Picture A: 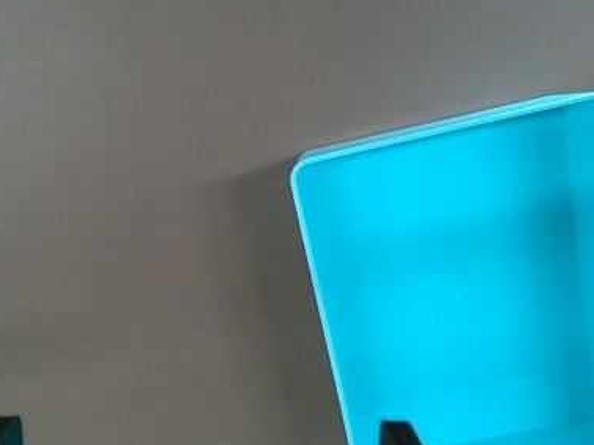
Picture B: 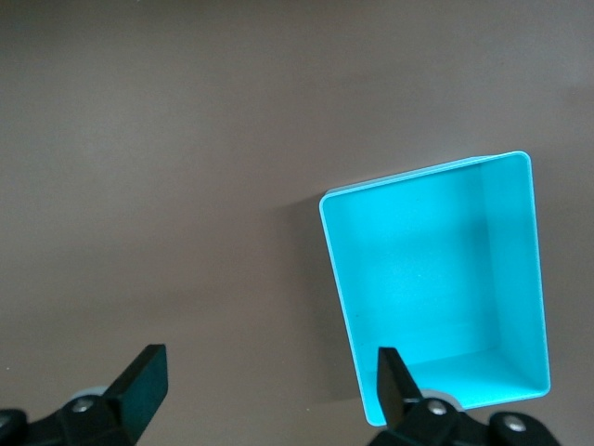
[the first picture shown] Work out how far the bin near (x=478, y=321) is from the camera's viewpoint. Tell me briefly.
21.7 in from the camera.
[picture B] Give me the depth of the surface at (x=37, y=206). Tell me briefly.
I'd estimate 20.5 in.
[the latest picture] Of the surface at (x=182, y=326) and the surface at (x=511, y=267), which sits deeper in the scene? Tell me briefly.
It's the surface at (x=182, y=326).
